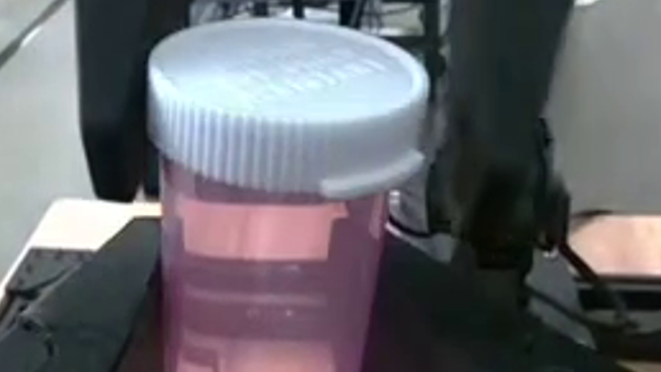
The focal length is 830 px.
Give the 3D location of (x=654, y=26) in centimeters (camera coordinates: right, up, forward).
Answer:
(121.7, 61.6, 336.5)

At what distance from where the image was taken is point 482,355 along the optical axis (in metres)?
0.074

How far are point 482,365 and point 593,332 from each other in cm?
57.0

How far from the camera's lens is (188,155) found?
79mm

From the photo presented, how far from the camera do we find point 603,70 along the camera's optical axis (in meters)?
3.051

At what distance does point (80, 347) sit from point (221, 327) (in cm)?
2.1

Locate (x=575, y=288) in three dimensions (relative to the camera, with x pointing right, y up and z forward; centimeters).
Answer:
(17.0, -7.1, 63.6)

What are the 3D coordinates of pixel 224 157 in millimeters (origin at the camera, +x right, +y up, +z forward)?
(-10, 3, 77)

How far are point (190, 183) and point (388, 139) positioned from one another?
19 mm

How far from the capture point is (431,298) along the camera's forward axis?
8.4 centimetres

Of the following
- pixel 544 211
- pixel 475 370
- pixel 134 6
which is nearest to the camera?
pixel 475 370

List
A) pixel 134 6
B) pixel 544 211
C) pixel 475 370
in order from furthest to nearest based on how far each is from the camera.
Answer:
pixel 544 211 → pixel 134 6 → pixel 475 370

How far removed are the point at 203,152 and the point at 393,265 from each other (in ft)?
0.088

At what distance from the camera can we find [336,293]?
0.087 meters

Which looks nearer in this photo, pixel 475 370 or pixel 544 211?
pixel 475 370

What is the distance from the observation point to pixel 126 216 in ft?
2.495

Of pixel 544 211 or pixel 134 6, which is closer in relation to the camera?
pixel 134 6

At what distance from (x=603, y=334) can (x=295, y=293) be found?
22.28 inches

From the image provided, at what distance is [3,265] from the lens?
6.754 feet

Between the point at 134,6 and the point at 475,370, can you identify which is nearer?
the point at 475,370

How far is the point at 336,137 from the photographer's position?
0.077m

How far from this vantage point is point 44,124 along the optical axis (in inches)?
106.14
